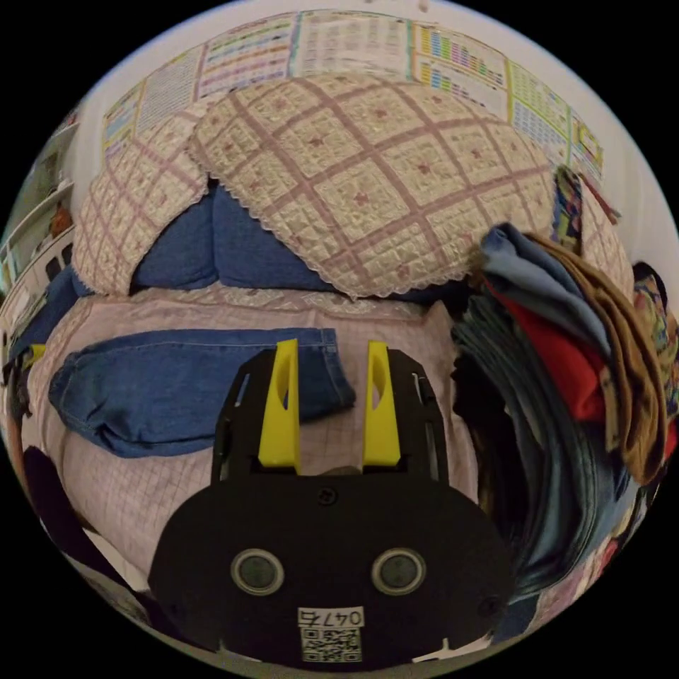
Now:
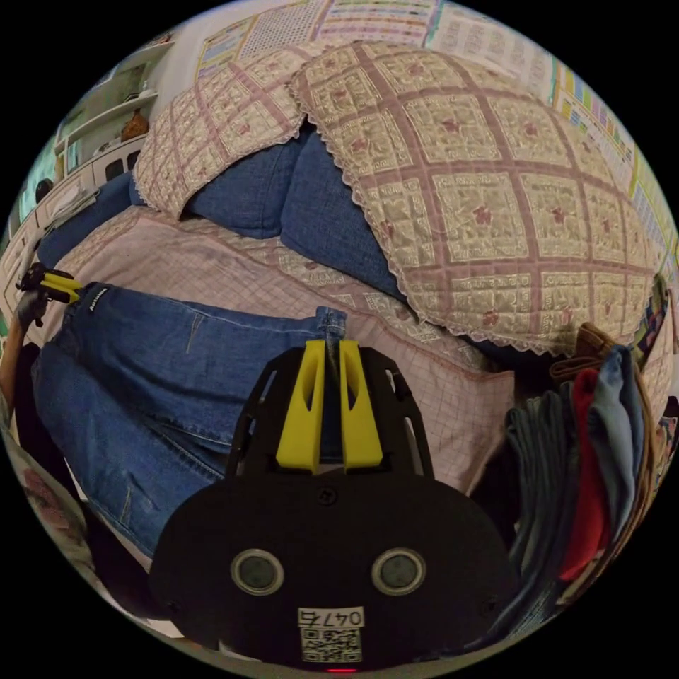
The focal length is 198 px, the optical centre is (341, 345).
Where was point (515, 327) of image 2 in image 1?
[427, 267]
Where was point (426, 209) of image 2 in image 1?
[318, 213]
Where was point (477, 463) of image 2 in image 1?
[448, 384]
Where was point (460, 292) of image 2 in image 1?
[369, 261]
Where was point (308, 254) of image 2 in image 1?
[247, 284]
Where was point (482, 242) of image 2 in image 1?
[368, 218]
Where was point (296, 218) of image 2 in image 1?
[227, 259]
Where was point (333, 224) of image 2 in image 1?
[256, 252]
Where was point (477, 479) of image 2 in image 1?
[452, 394]
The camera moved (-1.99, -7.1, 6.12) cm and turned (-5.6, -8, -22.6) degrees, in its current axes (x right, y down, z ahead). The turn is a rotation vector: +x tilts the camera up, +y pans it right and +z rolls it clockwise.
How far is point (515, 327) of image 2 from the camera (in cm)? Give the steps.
In image 1: (427, 267)
Lens distortion: too large to triangulate
Depth ≈ 25.8 cm
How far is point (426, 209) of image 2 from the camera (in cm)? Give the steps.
In image 1: (318, 213)
Lens distortion: too large to triangulate
Depth ≈ 23.9 cm
